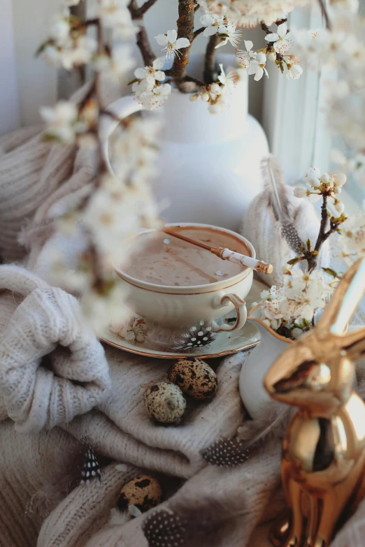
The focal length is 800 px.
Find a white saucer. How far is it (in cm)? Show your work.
Pixel: (207, 351)
Opposite edges: (101, 339), (256, 328)
Size in pixels = √((256 - 101)² + (339 - 328)²) = 155 px
True size ≈ 12.1 cm
Distance from the camera = focal length × true size / size in pixels = 800 × 12.1 / 155 = 62.5 cm
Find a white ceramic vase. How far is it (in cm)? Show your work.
Pixel: (205, 157)
Opposite edges: (186, 94), (229, 228)
Size in pixels = √((229 - 186)² + (228 - 94)²) = 141 px
True size ≈ 12.9 cm
Distance from the camera = focal length × true size / size in pixels = 800 × 12.9 / 141 = 73.2 cm
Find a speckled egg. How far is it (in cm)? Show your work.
Pixel: (194, 378)
Opposite edges: (172, 366), (216, 390)
Size in pixels = √((216 - 172)² + (390 - 366)²) = 50 px
True size ≈ 3.6 cm
Distance from the camera = focal length × true size / size in pixels = 800 × 3.6 / 50 = 57.6 cm
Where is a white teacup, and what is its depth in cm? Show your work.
Pixel: (195, 295)
Opposite edges: (136, 312), (255, 255)
Size in pixels = √((255 - 136)² + (312 - 255)²) = 132 px
True size ≈ 9.9 cm
Distance from the camera = focal length × true size / size in pixels = 800 × 9.9 / 132 = 60.0 cm
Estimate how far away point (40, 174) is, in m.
0.815
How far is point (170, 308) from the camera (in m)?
0.600
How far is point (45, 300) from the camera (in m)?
0.567
